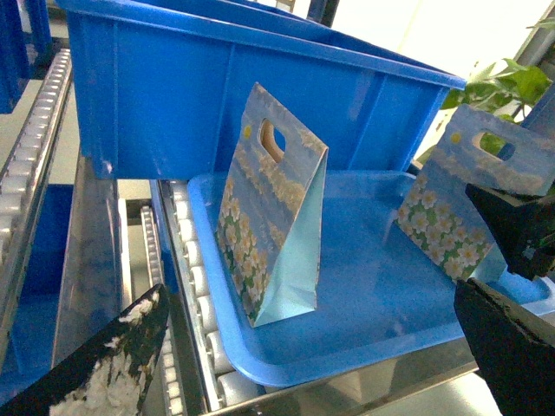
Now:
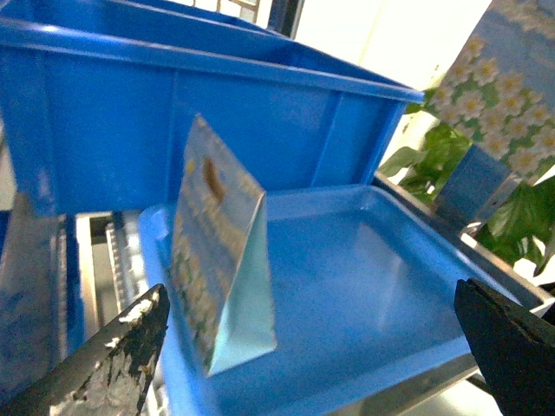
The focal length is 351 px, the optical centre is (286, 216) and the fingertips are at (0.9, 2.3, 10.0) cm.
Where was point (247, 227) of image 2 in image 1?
[306, 180]
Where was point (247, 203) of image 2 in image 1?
[310, 157]
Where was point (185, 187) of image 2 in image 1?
[239, 152]
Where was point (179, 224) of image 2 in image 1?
[230, 187]
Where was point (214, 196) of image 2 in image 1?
[271, 157]
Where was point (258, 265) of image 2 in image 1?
[313, 220]
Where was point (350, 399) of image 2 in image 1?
[381, 357]
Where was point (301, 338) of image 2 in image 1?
[338, 302]
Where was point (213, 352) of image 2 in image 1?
[260, 305]
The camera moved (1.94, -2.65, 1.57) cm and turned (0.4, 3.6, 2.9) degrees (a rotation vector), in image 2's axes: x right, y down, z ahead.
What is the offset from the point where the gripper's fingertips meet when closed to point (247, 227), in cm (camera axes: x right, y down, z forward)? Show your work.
Same point in image 1: (306, 180)
Lens distortion: small
With the camera's turn undone = (306, 180) rotated by (-0.4, -3.6, -2.9) degrees = (282, 182)
Parallax in y = 182 - 227 = -45 px
Pixels from centre = 182 - 216 = -34 px
Depth = (focal length * move down - pixels from centre * move ahead) / parallax = (351 * (-2.65) - (-34) * 1.57) / (-45) = (-930.15 - (-53.38)) / (-45) = -876.77 / (-45) = 19.5 cm
Right of the camera = (x - centre x) * depth / focal length = (247 - 286) * 19.5 / 351 = -2.2 cm
Down from the camera = (y - centre y) * depth / focal length = (227 - 216) * 19.5 / 351 = 0.6 cm
Offset = (right, down, depth) - fingertips = (-2.2, 0.6, 19.5) - (0.9, 2.3, 10.0) = (-3.1, -1.7, 9.5) cm
Would closing now pinch that exact spot? no
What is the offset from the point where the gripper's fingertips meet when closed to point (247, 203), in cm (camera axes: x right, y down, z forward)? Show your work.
Same point in image 1: (310, 157)
Lens distortion: small
With the camera's turn undone = (310, 157) rotated by (-0.4, -3.6, -2.9) degrees = (285, 159)
Parallax in y = 159 - 203 = -44 px
Pixels from centre = 159 - 216 = -57 px
Depth = (focal length * move down - pixels from centre * move ahead) / parallax = (351 * (-2.65) - (-57) * 1.57) / (-44) = (-930.15 - (-89.49)) / (-44) = -840.66 / (-44) = 19.1 cm
Right of the camera = (x - centre x) * depth / focal length = (247 - 286) * 19.1 / 351 = -2.1 cm
Down from the camera = (y - centre y) * depth / focal length = (203 - 216) * 19.1 / 351 = -0.7 cm
Offset = (right, down, depth) - fingertips = (-2.1, -0.7, 19.1) - (0.9, 2.3, 10.0) = (-3.0, -3.0, 9.1) cm
Would closing now pinch that exact spot? no
